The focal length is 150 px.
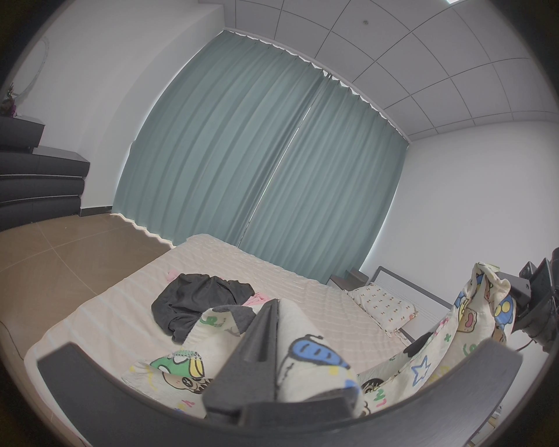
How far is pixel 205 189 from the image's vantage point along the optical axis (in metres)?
1.50

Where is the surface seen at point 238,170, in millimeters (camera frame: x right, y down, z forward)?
(-417, -550, 1514)

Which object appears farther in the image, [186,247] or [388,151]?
[388,151]

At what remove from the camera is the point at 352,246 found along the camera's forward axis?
189.4 centimetres

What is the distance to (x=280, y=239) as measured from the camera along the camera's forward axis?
1.71m

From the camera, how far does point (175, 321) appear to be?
321mm

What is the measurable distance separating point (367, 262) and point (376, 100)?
230.3 centimetres

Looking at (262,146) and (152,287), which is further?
(262,146)

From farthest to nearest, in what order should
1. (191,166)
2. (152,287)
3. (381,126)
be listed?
(381,126) > (191,166) > (152,287)

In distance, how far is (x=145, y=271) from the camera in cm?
49.2

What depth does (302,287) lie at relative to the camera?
1175mm

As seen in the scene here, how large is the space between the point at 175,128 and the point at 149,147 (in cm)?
37.0

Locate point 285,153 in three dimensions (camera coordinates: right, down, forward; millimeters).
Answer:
(76, -752, 1548)

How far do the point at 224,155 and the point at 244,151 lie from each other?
8.57 inches

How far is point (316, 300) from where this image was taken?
1.04 metres

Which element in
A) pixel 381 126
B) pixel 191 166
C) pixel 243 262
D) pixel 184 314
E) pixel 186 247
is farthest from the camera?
pixel 381 126

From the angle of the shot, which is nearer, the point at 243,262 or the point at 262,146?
the point at 243,262

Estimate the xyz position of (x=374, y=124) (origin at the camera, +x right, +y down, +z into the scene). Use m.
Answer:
(1.365, -1.399, 1.668)

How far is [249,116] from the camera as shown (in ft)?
4.67

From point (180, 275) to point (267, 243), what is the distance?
1214mm

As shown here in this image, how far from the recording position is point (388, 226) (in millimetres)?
1771

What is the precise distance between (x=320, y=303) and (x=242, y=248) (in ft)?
3.27

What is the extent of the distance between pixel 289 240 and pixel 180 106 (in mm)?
2027
